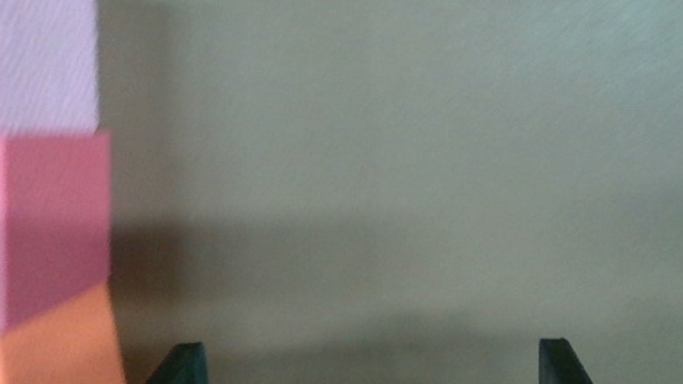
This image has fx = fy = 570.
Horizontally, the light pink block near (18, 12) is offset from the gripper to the left.
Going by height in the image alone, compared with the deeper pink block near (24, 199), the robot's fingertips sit lower.
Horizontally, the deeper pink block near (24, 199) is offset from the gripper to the left.
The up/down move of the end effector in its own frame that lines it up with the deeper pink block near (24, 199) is 0.040 meters up.
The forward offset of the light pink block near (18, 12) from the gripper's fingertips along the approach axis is 0.028 meters.
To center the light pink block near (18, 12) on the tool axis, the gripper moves 0.115 meters left and 0.099 meters up.
